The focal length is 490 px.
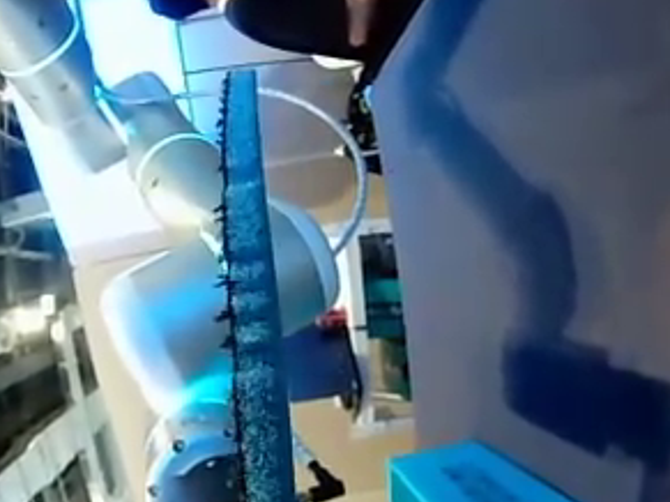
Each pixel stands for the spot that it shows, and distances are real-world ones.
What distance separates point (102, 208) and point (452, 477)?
5.930 ft

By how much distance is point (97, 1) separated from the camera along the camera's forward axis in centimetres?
139.0

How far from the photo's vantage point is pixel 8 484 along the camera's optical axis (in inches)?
152.01

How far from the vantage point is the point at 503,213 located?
54.8 cm

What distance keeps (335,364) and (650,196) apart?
4.902 feet

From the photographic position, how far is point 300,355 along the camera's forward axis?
1.721 meters

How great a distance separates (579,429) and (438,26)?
1.766 ft

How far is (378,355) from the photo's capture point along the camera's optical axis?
5.884 feet

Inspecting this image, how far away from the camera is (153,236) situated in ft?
6.818

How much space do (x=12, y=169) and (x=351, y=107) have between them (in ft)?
18.396

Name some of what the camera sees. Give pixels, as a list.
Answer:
- insole (259, 388)

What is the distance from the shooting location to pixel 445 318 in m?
0.751

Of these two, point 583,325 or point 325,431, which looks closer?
point 583,325

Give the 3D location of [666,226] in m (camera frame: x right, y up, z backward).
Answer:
(0.242, 0.034, -0.300)

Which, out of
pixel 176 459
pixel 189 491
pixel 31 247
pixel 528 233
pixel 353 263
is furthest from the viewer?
pixel 31 247

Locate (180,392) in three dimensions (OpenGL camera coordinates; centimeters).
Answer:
(-10.8, -9.7, -31.9)

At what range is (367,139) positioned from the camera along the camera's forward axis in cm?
162.4
